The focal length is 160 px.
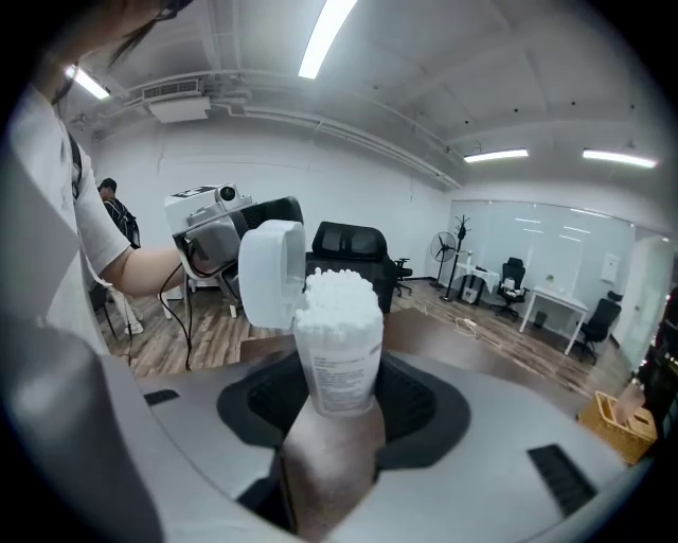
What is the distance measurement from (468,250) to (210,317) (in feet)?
16.578

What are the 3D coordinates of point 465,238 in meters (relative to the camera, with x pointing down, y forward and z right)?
(-0.835, 3.307, 2.989)

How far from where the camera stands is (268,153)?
2088mm

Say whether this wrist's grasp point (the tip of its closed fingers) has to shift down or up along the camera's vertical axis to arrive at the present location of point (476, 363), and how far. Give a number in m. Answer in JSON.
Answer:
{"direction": "down", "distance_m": 0.248}

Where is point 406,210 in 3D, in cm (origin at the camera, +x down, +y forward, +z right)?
(-141.3, 338.9, 144.3)

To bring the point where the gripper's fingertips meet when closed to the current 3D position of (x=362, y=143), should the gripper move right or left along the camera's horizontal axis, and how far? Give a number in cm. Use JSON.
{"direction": "right", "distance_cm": 34.6}

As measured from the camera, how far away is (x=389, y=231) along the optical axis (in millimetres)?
3320

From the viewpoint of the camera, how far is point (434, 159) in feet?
9.942

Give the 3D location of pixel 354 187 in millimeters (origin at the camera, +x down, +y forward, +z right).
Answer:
(-1602, 2798, 210)

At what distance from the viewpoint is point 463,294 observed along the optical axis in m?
2.971

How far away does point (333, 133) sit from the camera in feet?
6.809

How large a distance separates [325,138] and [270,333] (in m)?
3.199

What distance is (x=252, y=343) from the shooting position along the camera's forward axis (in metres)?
0.435

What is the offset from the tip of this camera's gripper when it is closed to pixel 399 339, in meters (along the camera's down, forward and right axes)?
(0.189, 0.424, 0.210)

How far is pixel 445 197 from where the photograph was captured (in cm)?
375.7

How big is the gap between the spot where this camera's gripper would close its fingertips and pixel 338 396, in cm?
3.3

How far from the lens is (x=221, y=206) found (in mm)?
144

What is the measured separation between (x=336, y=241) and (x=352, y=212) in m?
2.396

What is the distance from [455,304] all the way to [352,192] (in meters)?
2.913

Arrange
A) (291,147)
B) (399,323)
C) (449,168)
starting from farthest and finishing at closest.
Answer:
(449,168) → (291,147) → (399,323)

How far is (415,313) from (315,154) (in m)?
2.907

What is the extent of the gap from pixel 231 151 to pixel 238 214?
117.81 inches

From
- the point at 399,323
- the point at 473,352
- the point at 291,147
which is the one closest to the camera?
the point at 473,352

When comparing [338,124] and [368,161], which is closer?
[338,124]

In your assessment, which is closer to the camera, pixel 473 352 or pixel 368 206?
pixel 473 352

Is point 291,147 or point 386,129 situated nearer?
point 291,147

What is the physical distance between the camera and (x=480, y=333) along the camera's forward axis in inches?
69.97
